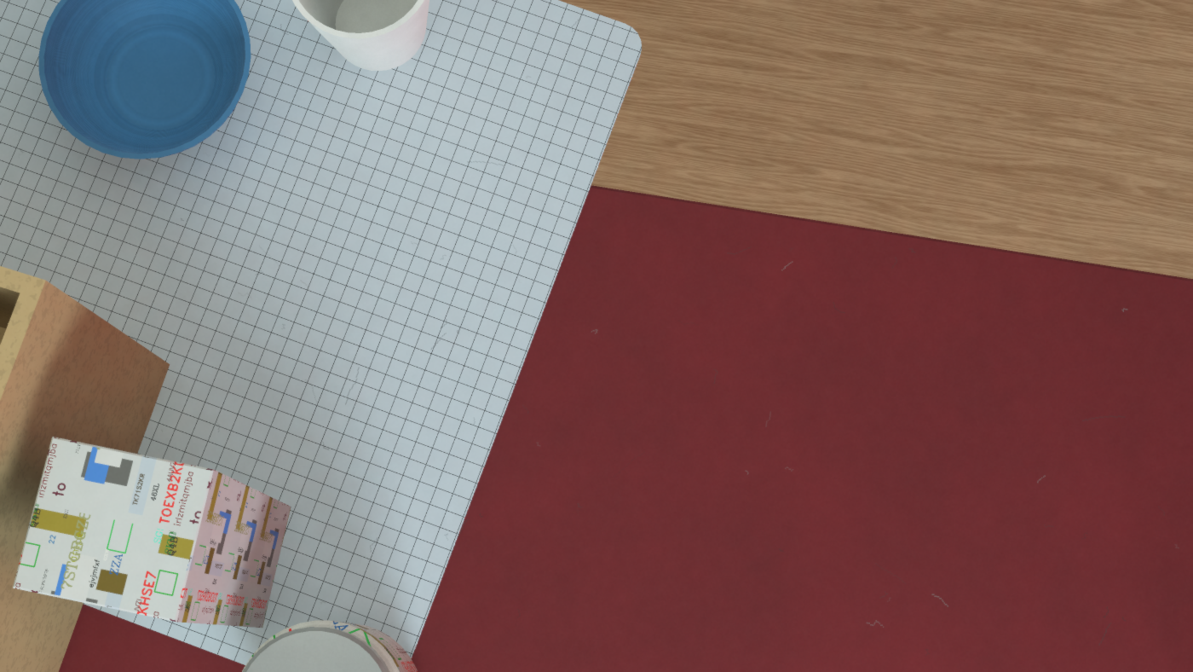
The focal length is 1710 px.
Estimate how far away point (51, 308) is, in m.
0.753
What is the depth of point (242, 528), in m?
0.827
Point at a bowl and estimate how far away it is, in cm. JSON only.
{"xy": [144, 72], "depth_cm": 97.9}
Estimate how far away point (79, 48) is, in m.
0.968
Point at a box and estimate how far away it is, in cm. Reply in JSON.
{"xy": [151, 537], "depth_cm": 74.0}
